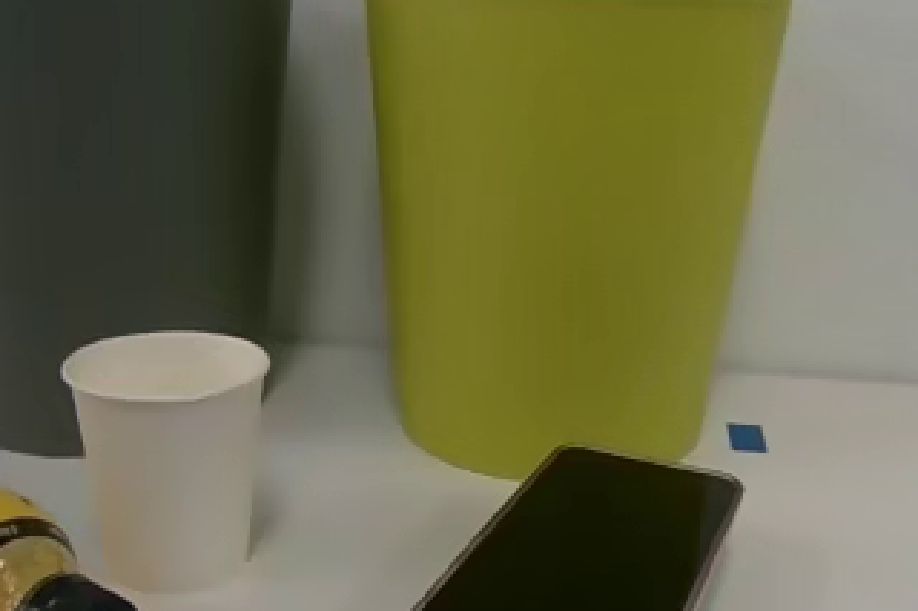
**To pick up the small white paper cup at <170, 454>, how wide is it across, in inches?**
approximately 2.4 inches

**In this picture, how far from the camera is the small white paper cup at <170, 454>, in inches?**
approximately 15.4 inches

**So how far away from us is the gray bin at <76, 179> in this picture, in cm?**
approximately 46.4 centimetres

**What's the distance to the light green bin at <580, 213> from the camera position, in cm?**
approximately 47.4 centimetres

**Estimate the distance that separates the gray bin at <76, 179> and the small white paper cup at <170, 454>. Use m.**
approximately 0.146 metres

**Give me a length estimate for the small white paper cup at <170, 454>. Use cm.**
approximately 10.0 centimetres

